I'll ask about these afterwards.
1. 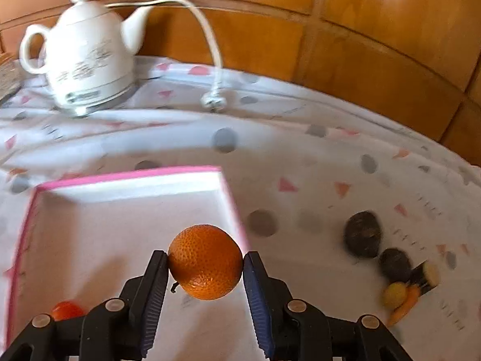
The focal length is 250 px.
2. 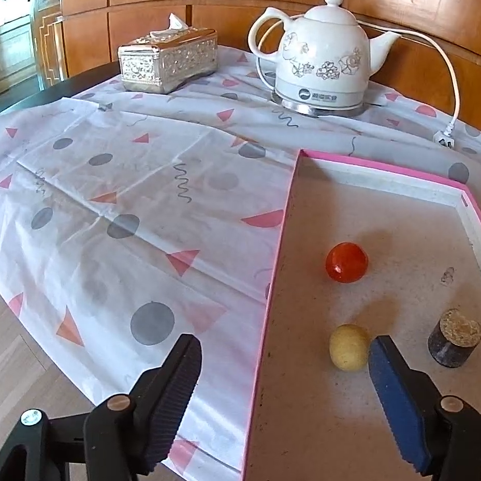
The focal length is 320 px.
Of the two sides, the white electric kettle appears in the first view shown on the left.
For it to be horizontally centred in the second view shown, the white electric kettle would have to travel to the left.
